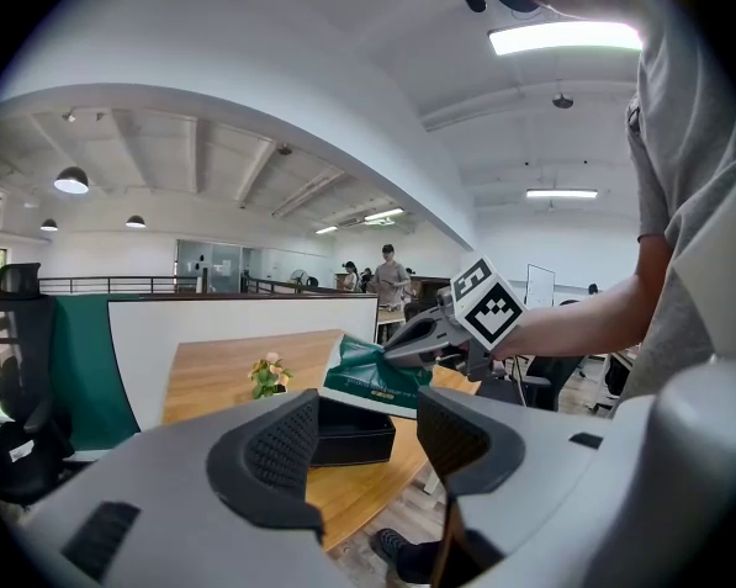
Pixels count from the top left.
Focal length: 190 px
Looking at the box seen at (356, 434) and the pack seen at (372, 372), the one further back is the box.
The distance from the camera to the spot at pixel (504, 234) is 368 centimetres.
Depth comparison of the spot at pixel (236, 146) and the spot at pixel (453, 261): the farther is the spot at pixel (453, 261).
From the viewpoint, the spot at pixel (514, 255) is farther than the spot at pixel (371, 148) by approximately 205 centimetres.
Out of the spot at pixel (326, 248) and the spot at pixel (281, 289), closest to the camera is the spot at pixel (281, 289).
